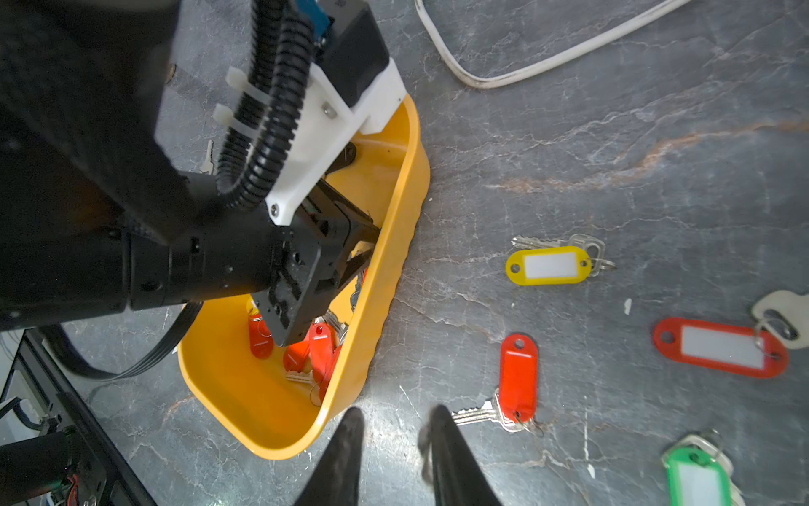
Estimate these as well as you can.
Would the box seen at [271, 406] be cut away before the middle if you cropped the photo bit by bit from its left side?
yes
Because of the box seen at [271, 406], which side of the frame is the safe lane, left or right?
right
